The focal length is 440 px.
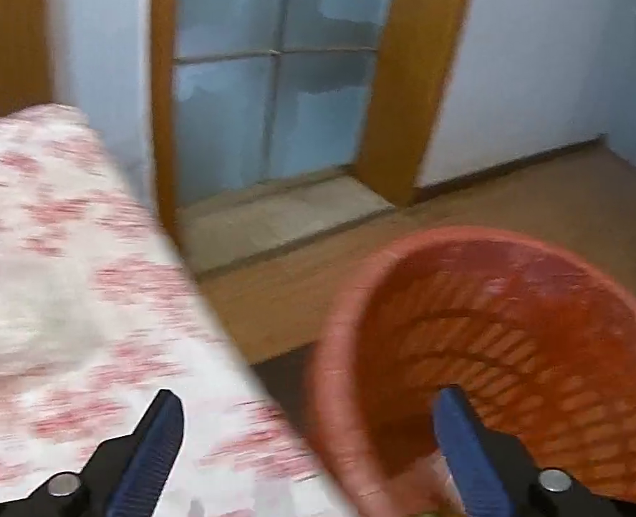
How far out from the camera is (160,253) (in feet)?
0.810

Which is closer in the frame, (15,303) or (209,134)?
(15,303)

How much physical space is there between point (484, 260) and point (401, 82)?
4.519 ft

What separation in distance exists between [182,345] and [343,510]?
0.105m

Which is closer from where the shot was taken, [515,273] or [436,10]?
[515,273]

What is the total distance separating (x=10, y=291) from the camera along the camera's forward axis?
19.7cm

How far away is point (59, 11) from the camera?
2.020 ft

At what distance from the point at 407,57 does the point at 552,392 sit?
1403mm

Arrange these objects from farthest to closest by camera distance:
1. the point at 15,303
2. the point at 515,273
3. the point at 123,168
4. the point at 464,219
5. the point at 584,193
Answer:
the point at 584,193 > the point at 464,219 > the point at 123,168 > the point at 515,273 > the point at 15,303

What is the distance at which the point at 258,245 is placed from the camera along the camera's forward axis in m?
1.448

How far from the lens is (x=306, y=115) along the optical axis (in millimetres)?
1565

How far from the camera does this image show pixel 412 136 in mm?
1584

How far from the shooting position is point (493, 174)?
213.6cm

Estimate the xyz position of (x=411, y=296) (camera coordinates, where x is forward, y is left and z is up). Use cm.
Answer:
(32.4, -7.0, -2.8)

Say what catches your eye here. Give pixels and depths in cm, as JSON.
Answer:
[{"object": "basket", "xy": [513, 317], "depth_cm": 35.3}]

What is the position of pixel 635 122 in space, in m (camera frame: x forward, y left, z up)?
(3.383, -3.120, 1.386)

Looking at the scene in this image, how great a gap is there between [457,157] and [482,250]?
1645 millimetres

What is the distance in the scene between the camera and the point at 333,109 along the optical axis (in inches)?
63.93
